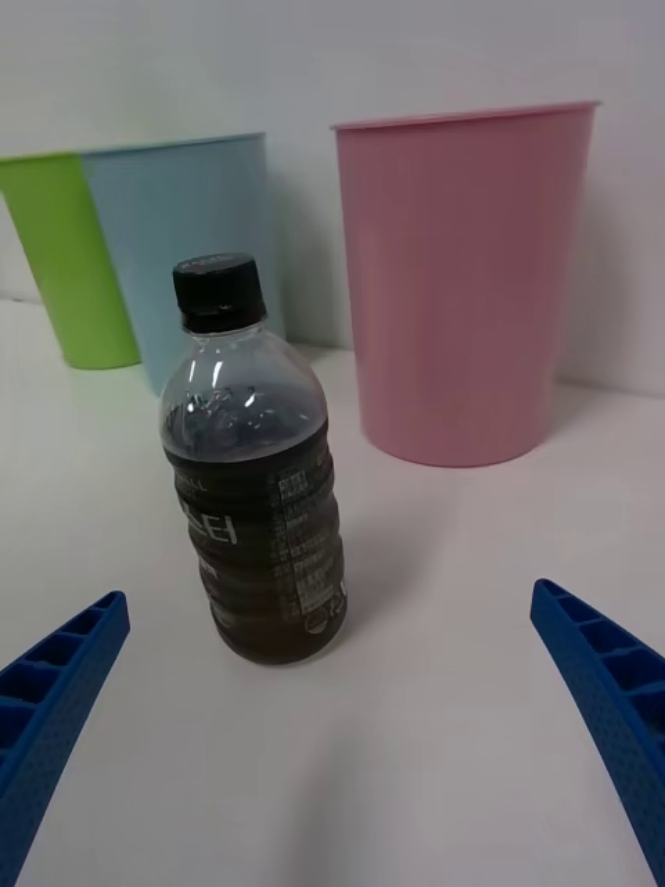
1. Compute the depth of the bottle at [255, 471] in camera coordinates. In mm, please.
200 millimetres
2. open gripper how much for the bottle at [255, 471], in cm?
6.2 centimetres
